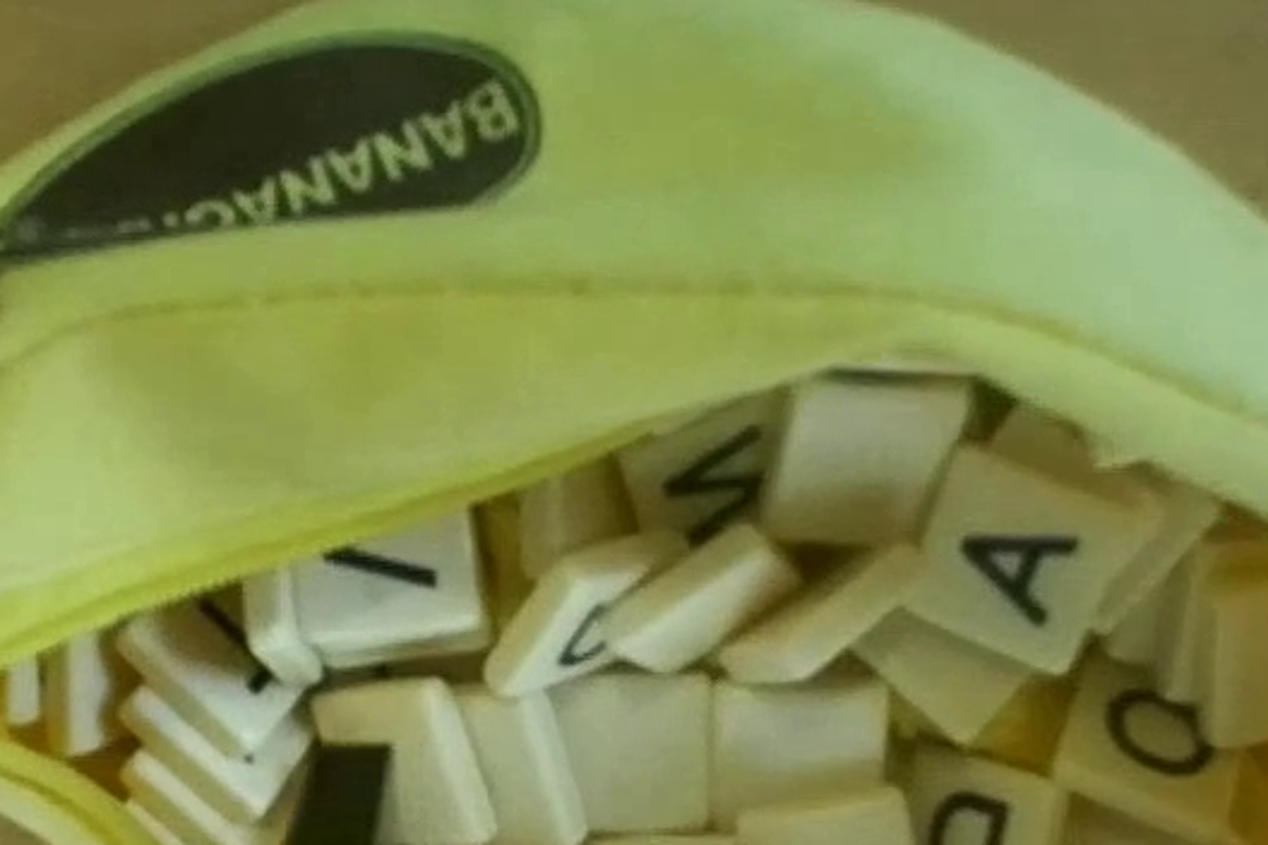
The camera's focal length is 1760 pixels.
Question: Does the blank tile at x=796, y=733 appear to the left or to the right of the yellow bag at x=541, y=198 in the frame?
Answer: Right.

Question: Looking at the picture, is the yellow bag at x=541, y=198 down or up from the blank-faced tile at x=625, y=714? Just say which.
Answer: Up.

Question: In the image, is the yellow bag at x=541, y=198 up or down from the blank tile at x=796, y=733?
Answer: Up.

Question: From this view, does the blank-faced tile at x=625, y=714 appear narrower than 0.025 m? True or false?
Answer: True.

